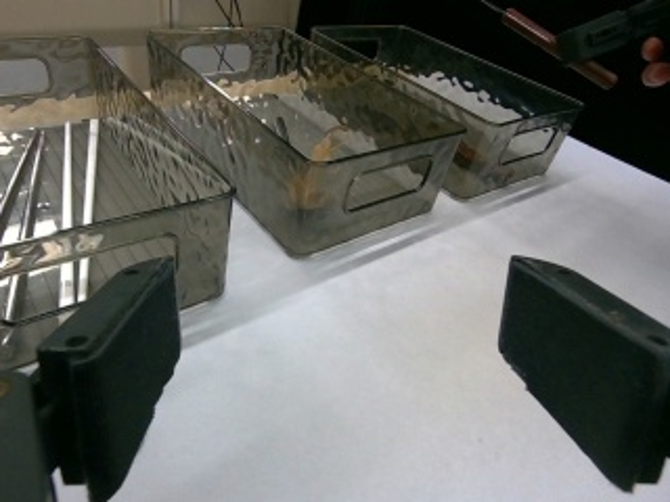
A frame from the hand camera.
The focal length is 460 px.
How far into the scene is the surface at (x=187, y=266), counting from the camera? Give it in centimeters.
Answer: Approximately 23.9 centimeters
Between the bins located at (x=302, y=134) and the surface at (x=174, y=381), which is further from where the shot was taken?
Answer: The bins located at (x=302, y=134)
Which is farther away in this picture, the surface at (x=635, y=312) or the surface at (x=76, y=63)?
Answer: The surface at (x=76, y=63)
the surface at (x=124, y=118) or the surface at (x=315, y=341) nearer to camera
Answer: The surface at (x=315, y=341)
the depth at the surface at (x=122, y=411)? Give it in centimeters.
Answer: Approximately 6.7 centimeters
